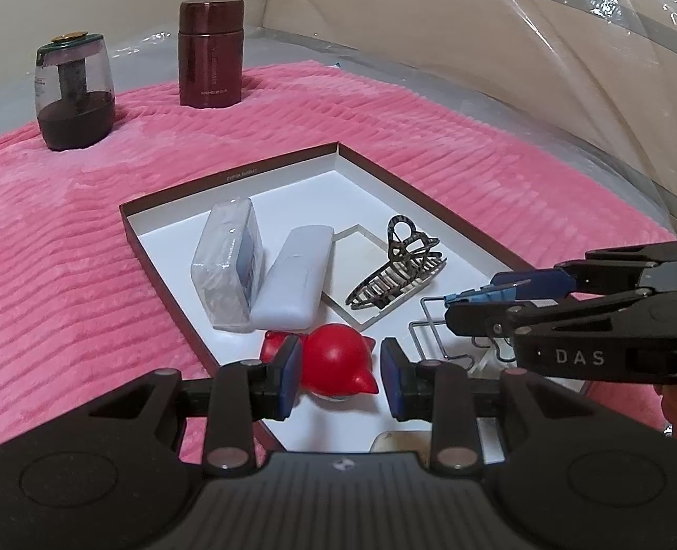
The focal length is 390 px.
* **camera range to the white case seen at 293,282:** 24.1 cm.
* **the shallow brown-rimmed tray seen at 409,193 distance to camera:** 38.2 cm.
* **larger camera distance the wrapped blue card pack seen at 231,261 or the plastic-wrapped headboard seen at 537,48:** The plastic-wrapped headboard.
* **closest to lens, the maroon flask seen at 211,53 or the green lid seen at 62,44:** The green lid.
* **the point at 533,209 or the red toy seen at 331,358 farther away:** The point at 533,209.
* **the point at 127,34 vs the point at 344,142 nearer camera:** The point at 344,142.
